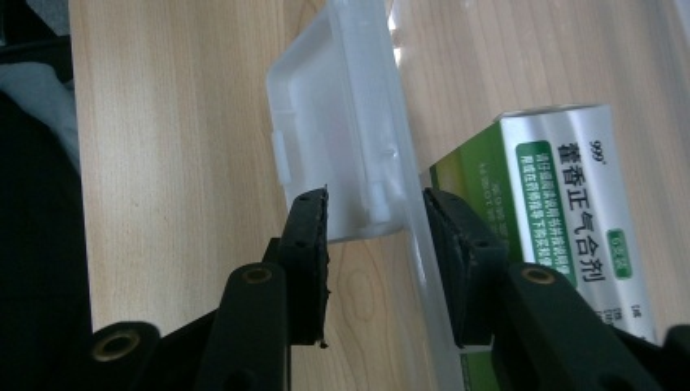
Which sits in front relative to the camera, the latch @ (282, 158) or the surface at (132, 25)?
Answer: the latch @ (282, 158)
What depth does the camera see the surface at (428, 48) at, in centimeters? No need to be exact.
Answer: around 19 cm
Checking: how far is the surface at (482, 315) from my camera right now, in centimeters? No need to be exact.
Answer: around 7 cm
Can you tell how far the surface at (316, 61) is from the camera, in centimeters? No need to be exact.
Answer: around 11 cm
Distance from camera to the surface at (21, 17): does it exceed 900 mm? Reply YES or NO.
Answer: NO
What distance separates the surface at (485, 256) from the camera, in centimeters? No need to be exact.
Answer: around 7 cm
